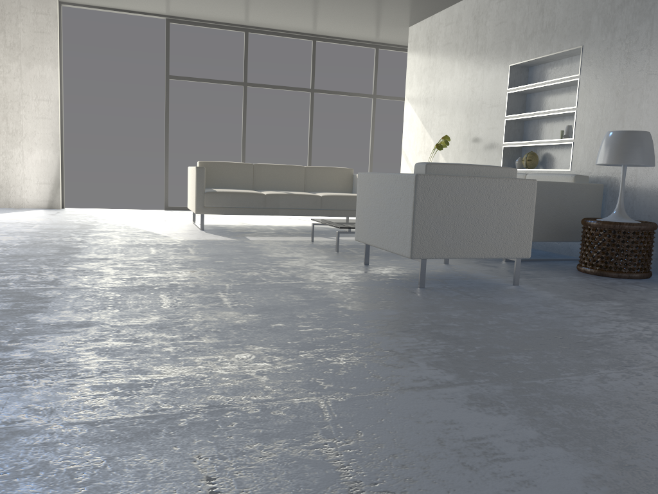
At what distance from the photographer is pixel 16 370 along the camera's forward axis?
1557 mm

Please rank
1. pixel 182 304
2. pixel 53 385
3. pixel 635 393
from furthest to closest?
pixel 182 304
pixel 635 393
pixel 53 385

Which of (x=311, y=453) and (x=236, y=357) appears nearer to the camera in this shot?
(x=311, y=453)

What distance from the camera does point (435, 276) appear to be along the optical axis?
3382mm

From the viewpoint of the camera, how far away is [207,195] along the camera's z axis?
5306 millimetres

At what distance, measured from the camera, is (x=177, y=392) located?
1.46 m

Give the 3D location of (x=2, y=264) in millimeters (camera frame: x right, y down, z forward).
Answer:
(-1809, 94, 3154)

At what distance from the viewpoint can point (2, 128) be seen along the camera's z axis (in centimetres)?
677

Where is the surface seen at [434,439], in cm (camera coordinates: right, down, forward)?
(23, 42, 126)

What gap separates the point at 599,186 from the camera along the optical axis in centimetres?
426

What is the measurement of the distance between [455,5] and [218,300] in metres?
5.14

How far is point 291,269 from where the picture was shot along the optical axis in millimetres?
3406

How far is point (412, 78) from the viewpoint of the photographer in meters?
7.25

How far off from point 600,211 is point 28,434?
414cm

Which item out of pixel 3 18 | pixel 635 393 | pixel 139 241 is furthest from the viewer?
pixel 3 18

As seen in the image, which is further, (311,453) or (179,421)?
(179,421)

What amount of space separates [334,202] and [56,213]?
320cm

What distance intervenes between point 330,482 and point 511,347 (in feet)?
3.70

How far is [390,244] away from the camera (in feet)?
10.4

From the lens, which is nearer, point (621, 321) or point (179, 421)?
point (179, 421)

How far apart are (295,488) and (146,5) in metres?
7.07

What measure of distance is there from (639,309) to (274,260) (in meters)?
2.11

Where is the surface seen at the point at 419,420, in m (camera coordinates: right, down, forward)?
(0.22, 0.41, 1.35)
